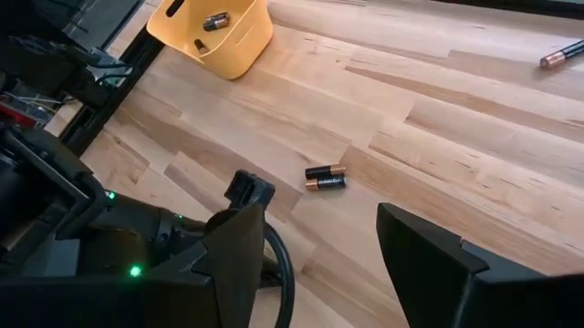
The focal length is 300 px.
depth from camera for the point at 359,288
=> 30.8 centimetres
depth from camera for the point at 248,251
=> 8.2 centimetres
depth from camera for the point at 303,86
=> 43.4 centimetres
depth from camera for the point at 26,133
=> 19.4 centimetres
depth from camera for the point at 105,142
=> 56.5 centimetres
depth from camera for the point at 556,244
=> 26.3 centimetres
